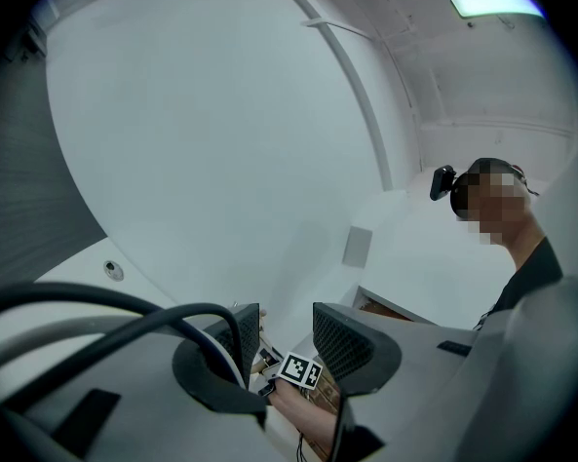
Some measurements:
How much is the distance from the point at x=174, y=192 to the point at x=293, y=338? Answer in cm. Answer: 75.6 cm
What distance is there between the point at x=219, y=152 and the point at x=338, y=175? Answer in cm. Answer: 55.6 cm
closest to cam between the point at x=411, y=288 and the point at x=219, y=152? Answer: the point at x=219, y=152
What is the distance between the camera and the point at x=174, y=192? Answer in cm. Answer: 37.7 cm
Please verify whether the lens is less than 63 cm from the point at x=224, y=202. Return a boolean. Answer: true
